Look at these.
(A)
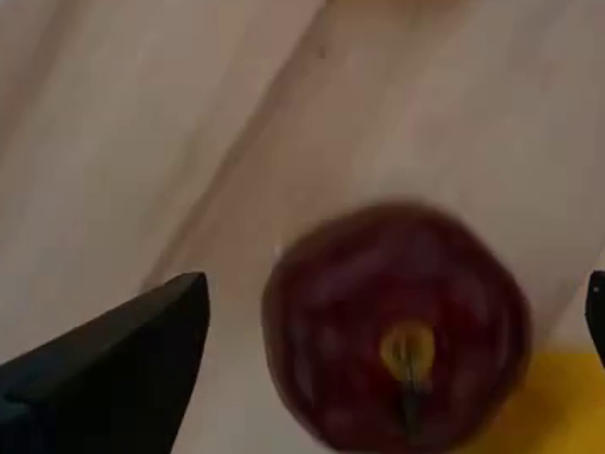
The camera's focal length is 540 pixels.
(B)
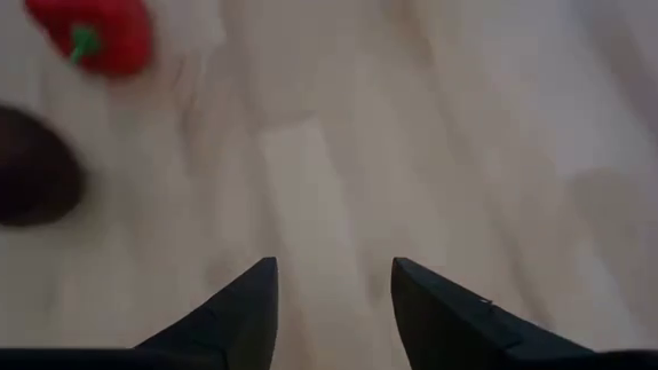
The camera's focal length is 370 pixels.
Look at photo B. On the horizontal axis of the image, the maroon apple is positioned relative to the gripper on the left.
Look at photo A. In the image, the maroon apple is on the right.
